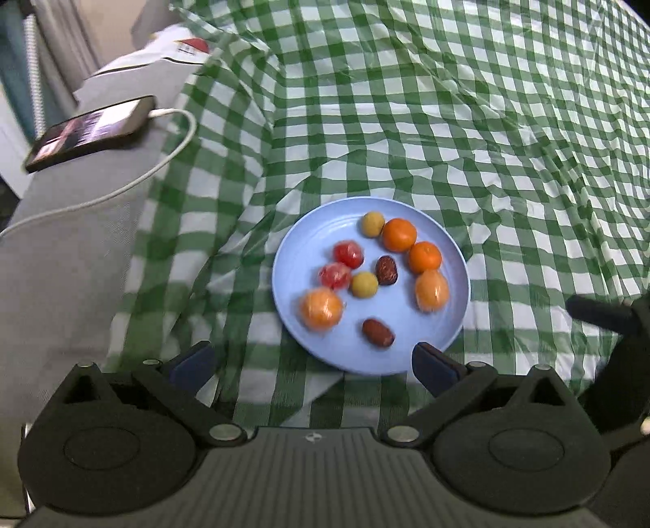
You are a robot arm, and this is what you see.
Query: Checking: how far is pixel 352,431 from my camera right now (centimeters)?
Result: About 6.1 cm.
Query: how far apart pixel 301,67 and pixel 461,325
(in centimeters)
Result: About 52.2 cm.
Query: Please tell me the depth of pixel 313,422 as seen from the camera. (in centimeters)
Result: About 24.0 cm.
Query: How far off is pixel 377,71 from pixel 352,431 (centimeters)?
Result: About 58.0 cm.
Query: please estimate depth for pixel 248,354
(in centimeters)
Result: About 26.8 cm.
